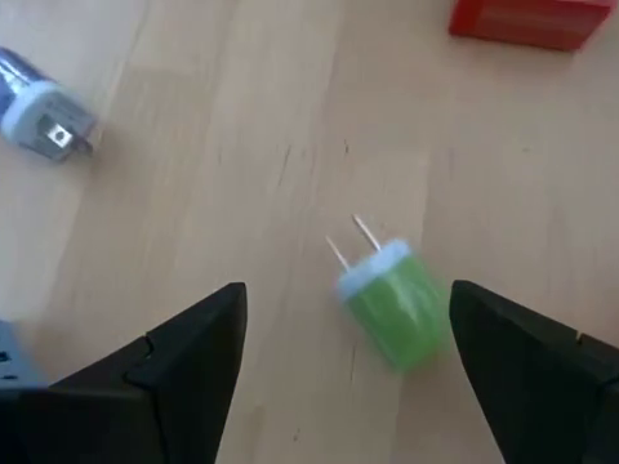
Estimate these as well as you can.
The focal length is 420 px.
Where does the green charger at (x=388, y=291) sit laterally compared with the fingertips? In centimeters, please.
Right by 1.2 cm.
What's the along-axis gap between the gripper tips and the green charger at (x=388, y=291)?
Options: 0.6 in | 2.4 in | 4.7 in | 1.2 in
0.6 in
